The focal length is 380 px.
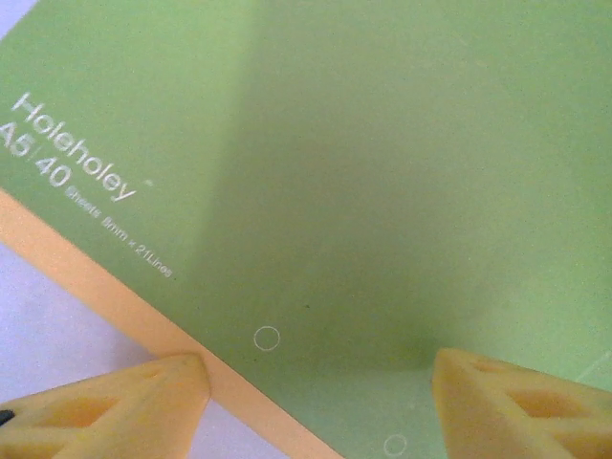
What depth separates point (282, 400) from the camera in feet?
0.322

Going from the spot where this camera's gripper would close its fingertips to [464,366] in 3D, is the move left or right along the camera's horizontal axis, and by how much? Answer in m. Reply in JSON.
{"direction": "right", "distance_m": 0.032}

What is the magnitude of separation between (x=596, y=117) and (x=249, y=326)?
0.102m

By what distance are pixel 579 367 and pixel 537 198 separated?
0.053 m

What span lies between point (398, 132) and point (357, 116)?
0.011 meters

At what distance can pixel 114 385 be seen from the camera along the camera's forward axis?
7.3 centimetres

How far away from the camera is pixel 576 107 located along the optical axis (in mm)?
93

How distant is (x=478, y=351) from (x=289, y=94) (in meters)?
0.084

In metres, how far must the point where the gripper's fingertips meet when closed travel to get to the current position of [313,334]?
0.008

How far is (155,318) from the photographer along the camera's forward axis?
9.0cm

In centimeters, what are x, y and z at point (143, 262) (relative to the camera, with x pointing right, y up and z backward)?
(-3.8, -0.8, -8.8)

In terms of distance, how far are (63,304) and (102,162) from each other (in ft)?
0.115

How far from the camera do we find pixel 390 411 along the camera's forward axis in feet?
0.336

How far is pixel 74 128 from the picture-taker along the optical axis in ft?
0.265

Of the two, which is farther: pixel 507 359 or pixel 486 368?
pixel 507 359

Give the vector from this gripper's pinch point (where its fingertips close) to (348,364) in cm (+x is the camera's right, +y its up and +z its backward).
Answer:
(0.9, -0.1, -0.5)

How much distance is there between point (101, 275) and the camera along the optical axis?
3.43 inches

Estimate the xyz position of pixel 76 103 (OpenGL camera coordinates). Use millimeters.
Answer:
(-50, 27, -80)

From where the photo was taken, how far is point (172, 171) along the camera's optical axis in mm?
85

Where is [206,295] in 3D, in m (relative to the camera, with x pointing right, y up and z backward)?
(-0.024, -0.016, -0.091)

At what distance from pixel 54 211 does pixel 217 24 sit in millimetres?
55

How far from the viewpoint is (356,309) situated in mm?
96
